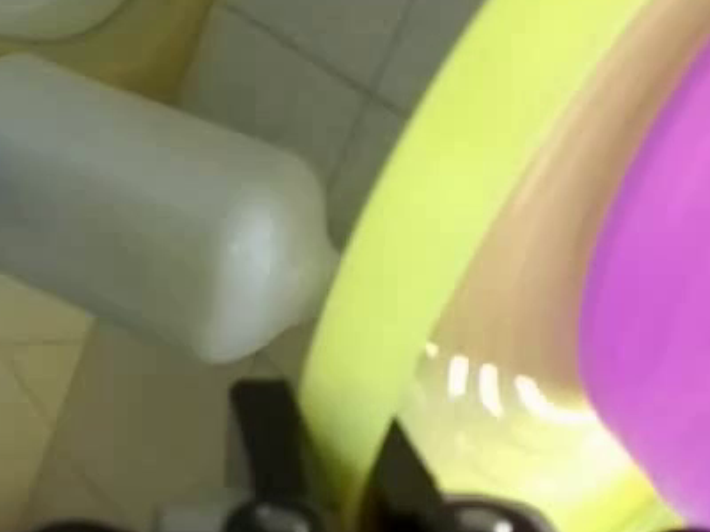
Operator: Between the point at (410, 297) and the plate located at (446, 164), what's the distance? Roughly is fine.
Robot: 14 millimeters
Operator: distance camera the plate located at (446, 164)
Roughly is fine.
Robot: 138 millimeters
Operator: need distance the point at (380, 337) to the point at (256, 307)
Roughly is fine.
Robot: 267 millimeters
Operator: Which is the more distant of the point at (94, 128) and the point at (410, 297)?
Robot: the point at (94, 128)
Operator: Is the point at (251, 440) less than 400 millimeters from the camera? Return a boolean.
Robot: true
